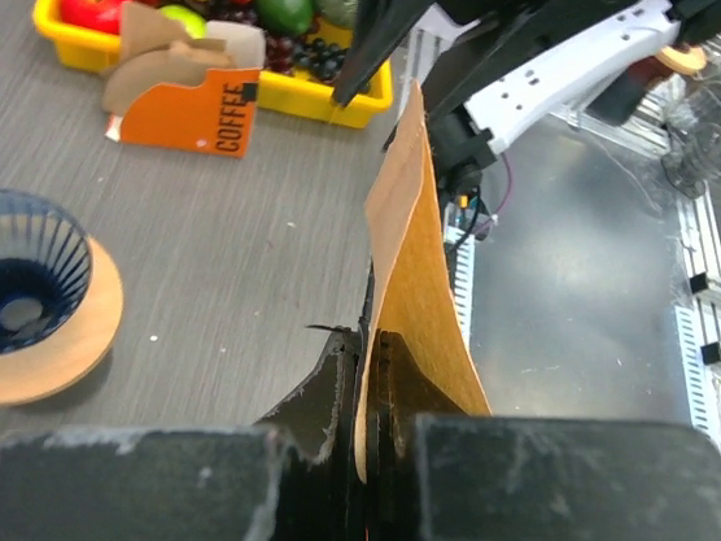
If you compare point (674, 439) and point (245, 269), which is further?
point (245, 269)

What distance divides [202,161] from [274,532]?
1.859 ft

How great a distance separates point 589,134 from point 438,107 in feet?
2.296

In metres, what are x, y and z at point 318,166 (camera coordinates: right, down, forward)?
(-0.049, -0.123, 0.610)

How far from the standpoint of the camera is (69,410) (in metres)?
0.422

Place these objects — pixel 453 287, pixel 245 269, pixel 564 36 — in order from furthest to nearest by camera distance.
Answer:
pixel 453 287, pixel 245 269, pixel 564 36

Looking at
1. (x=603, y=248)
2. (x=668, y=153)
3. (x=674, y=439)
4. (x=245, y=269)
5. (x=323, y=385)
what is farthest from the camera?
(x=668, y=153)

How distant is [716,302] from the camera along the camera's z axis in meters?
0.749

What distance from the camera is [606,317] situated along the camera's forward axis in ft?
2.190

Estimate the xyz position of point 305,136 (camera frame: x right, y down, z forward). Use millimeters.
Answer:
(-66, -162, 622)

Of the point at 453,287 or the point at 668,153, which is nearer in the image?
the point at 453,287

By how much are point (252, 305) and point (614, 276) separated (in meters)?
0.505

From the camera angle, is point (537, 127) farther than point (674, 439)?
Yes

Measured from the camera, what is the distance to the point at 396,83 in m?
0.718

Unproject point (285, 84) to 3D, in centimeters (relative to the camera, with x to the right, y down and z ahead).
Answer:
(-8.2, -20.4, 56.5)

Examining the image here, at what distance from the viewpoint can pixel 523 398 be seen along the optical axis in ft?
1.876

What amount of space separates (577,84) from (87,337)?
45.7 centimetres

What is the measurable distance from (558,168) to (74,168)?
0.636m

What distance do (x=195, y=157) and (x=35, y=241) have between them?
0.270 meters

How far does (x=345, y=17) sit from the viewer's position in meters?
0.607

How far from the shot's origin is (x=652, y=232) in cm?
77.5

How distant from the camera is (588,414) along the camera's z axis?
593mm

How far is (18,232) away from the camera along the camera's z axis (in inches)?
12.06
